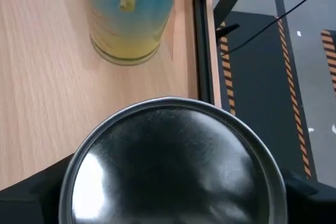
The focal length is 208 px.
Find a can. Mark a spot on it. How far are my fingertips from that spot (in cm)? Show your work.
Where the fingertips would meet: pixel (161, 152), depth ≈ 10.9 cm
Can: pixel (174, 168), depth ≈ 7.4 cm
Forward = object depth − fingertip depth = 7.4 − 10.9 = -3.5 cm
Right of the fingertips ≈ 0.1 cm
Down from the fingertips ≈ 0.0 cm
Straight-line distance = √(forward² + right² + down²) = √((-3.5)² + 0.1² + 0.0²) = 3.5 cm
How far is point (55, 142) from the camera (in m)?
0.170
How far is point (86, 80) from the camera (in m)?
0.187
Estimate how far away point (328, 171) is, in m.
1.188
